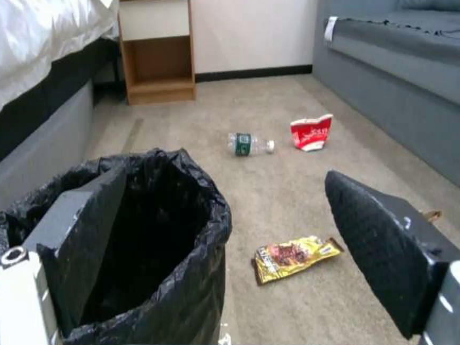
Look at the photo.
Question: What's the overall length of the red-white carton? Reply in plain English.
Answer: In the real world, the longest dimension of the red-white carton is about 0.15 m.

Question: Which of the red-white carton and the trash bin is at the greater distance from the camera? Reply in plain English.
Answer: Of the red-white carton and the trash bin, the one farther from the camera is the red-white carton.

Question: What's the distance to the gold wrapper from the camera position? Reply in plain English.
Answer: Seen from the camera, the gold wrapper lies at a depth of 0.61 m.

